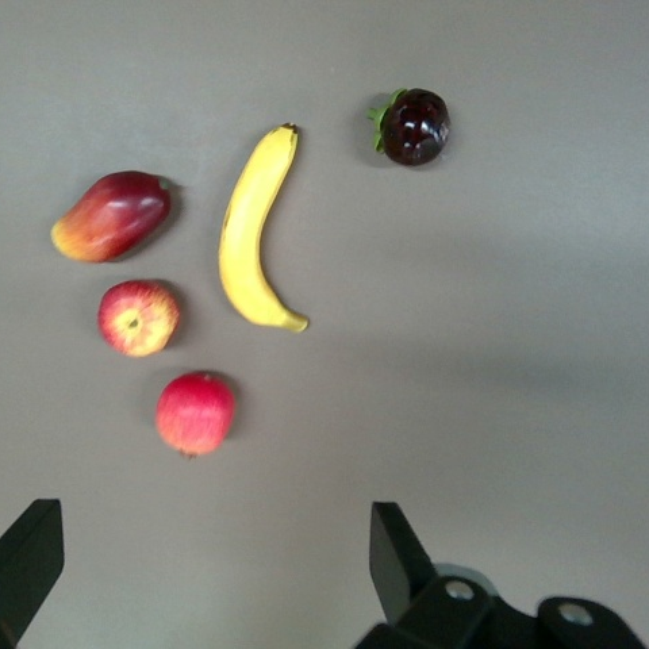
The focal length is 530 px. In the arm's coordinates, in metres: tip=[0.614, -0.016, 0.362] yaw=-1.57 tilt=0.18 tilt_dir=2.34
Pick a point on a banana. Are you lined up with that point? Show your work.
Banana: at (249, 291)
Where the gripper would land: (284, 318)
Gap right in the picture ≈ -0.032 m
Gap up in the picture ≈ 0.028 m
Picture right, in the arm's axes = (cos(yaw), sin(yaw)) = (cos(-1.57), sin(-1.57)) = (0.001, -1.000)
Picture up, in the arm's axes = (-sin(yaw), cos(yaw)) = (1.000, 0.001)
Move = gap right × picture right + gap up × picture up = -0.032 × (0.001, -1.000) + 0.028 × (1.000, 0.001) = (0.028, 0.032) m
Target = tip + move = (0.614, -0.016) + (0.028, 0.032) = (0.642, 0.016) m
Distance to move = √(0.028² + 0.032²) = 0.043 m
Lined up (within 0.02 m)? 0.043 ≥ 0.02, so no
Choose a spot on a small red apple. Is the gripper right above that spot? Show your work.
Small red apple: at (138, 311)
Where the gripper would land: (284, 318)
Gap right in the picture ≈ -0.132 m
Gap up in the picture ≈ 0.014 m
Picture right, in the arm's axes = (cos(yaw), sin(yaw)) = (cos(-1.57), sin(-1.57)) = (0.001, -1.000)
Picture up, in the arm's axes = (-sin(yaw), cos(yaw)) = (1.000, 0.001)
Move = gap right × picture right + gap up × picture up = -0.132 × (0.001, -1.000) + 0.014 × (1.000, 0.001) = (0.014, 0.132) m
Target = tip + move = (0.614, -0.016) + (0.014, 0.132) = (0.628, 0.116) m
Distance to move = √(0.014² + 0.132²) = 0.133 m
Lined up (within 0.02 m)? 0.133 ≥ 0.02, so no
